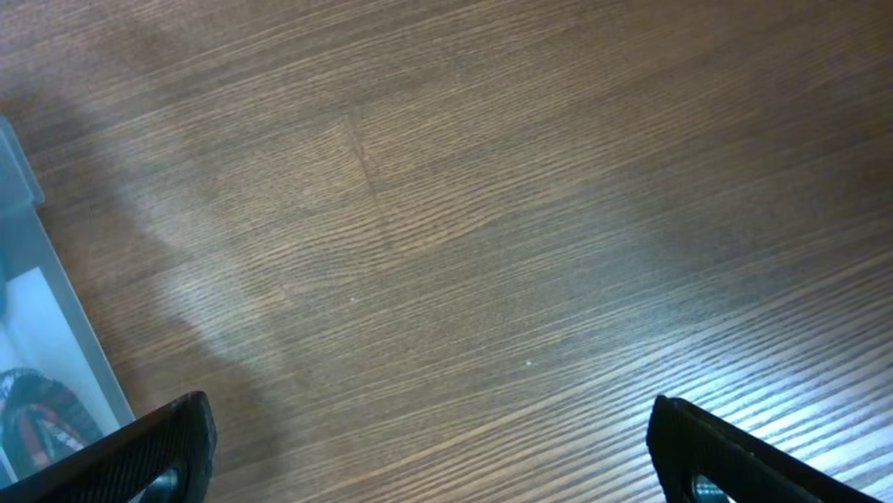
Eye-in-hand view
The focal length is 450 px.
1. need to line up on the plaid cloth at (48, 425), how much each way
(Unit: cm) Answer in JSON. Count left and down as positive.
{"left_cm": 21.2, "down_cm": 11.4}
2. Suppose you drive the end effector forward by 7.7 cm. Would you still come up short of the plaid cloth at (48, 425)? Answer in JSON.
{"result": true}
